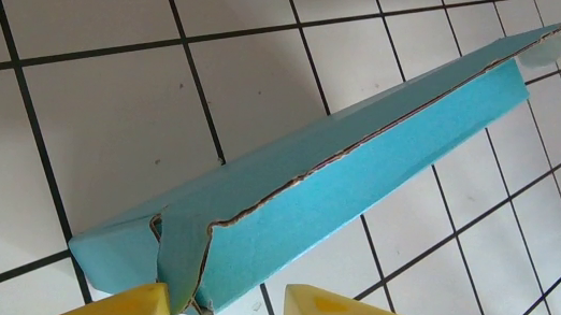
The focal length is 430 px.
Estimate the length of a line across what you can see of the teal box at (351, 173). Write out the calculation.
Actual size ≈ 21.4 cm
Endpoints: (110, 292), (525, 88)
Size in pixels = √((525 − 110)² + (292 − 88)²) = 462 px
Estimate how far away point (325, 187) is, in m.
0.13
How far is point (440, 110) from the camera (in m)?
0.16
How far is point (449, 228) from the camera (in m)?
0.36
